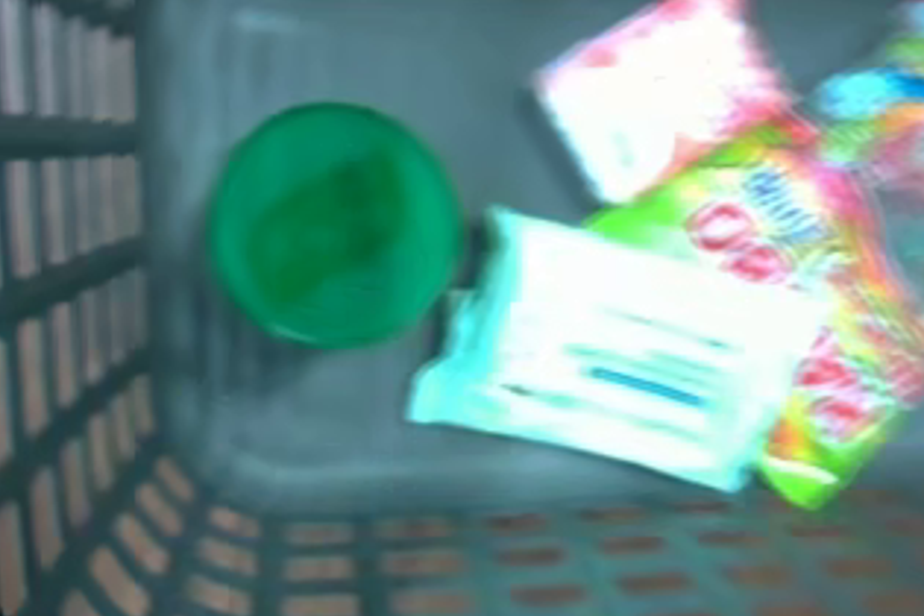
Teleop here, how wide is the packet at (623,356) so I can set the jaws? approx. 73 millimetres
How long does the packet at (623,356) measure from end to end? approx. 125 millimetres
